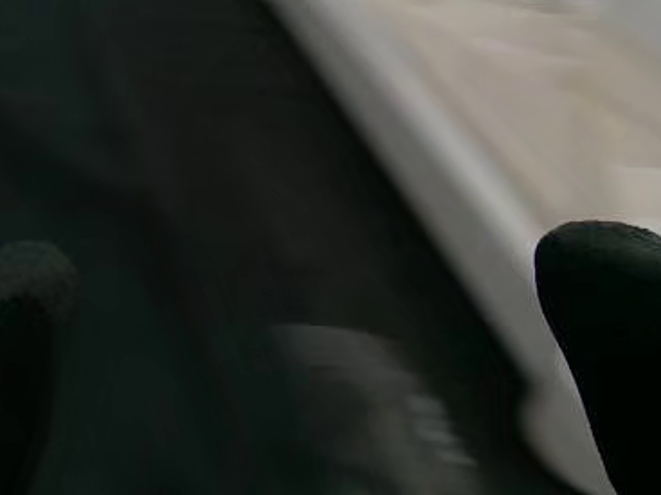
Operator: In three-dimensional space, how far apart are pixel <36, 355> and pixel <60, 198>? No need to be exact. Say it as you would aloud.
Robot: Two hundred fifty-seven millimetres
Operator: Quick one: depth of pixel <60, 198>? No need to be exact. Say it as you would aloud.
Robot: Three hundred twenty-four millimetres
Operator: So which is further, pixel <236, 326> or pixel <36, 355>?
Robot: Pixel <236, 326>
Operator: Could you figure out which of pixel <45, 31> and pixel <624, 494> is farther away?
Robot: Pixel <45, 31>
